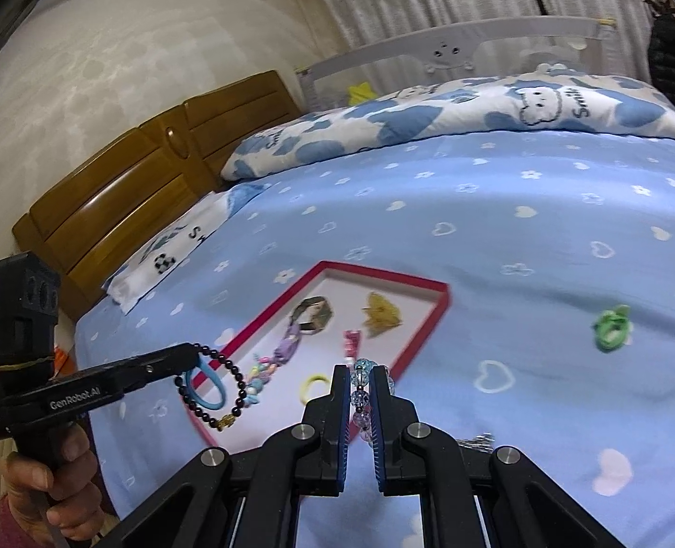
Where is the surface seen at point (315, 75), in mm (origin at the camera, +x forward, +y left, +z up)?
(1578, 157, 1276)

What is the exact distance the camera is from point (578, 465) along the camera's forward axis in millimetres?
124

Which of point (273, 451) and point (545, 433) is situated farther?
point (545, 433)

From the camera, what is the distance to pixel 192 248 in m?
0.895

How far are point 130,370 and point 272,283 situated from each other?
375mm

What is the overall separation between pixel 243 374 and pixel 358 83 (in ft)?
5.678

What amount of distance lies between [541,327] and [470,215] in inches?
9.84

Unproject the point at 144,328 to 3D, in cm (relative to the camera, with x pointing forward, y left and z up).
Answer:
(58.4, 46.2, -11.8)

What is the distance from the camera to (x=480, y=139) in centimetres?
73.2

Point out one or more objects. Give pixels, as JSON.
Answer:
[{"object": "pale blue bead bracelet", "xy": [362, 396]}, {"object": "blue hair tie", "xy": [206, 391]}]

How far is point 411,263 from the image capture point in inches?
15.80

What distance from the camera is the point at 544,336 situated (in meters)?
0.230

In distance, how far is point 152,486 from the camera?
0.236 metres

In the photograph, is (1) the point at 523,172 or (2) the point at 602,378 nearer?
(2) the point at 602,378

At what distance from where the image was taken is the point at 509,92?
2.330 ft

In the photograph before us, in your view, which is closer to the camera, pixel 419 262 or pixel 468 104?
pixel 419 262

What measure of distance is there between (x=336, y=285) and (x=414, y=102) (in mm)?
883

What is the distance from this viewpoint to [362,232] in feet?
1.726
